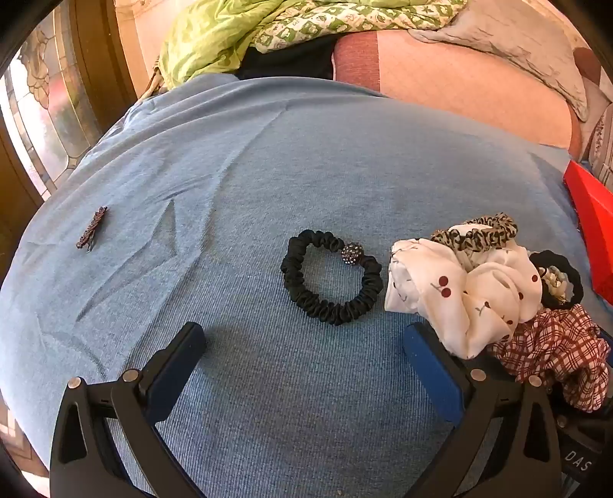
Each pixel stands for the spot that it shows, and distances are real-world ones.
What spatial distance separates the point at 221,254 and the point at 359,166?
14.2 centimetres

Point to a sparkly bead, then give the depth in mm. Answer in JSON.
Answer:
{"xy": [352, 254], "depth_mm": 130}

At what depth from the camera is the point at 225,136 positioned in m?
0.250

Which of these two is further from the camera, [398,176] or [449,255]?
[398,176]

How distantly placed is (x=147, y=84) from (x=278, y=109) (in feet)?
3.084

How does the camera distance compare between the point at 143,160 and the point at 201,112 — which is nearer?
the point at 143,160

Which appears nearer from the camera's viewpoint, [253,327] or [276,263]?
[253,327]

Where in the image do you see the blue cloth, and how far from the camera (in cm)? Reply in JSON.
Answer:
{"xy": [268, 161], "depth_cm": 20.6}

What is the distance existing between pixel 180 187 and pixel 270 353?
0.169 m

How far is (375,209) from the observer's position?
0.160m

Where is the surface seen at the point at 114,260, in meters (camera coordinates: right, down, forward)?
(-0.146, 0.004, 0.137)

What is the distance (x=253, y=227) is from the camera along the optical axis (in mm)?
152

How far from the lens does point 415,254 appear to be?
0.286 ft

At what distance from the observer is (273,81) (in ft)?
1.180

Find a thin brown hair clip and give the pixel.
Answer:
(92, 228)

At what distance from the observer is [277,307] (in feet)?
0.377

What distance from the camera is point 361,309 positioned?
109 mm

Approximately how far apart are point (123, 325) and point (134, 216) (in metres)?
0.108

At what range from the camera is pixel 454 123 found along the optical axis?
292mm

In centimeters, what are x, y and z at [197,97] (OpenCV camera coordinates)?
(-20.0, -29.8, 33.4)
